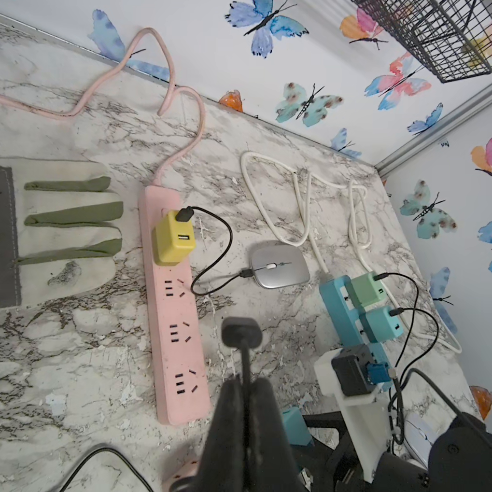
[request] After a horizontal flip of the picture, would the yellow charger at (173, 238) sit further to the left or right than the silver wireless mouse at (277, 266)?
[reply] right
[request] Rebuilding this photo as paper cutout layers, should the yellow charger at (173, 238) be placed behind the silver wireless mouse at (277, 266)?
[reply] no
[request] If I put my fingers on the right side of the yellow charger at (173, 238), from the camera's view, are they between the yellow charger at (173, 238) and the silver wireless mouse at (277, 266)?
[reply] yes
[request] To focus on the yellow charger at (173, 238) instead of the silver wireless mouse at (277, 266), should a photographer set the lens farther or nearer?
[reply] nearer
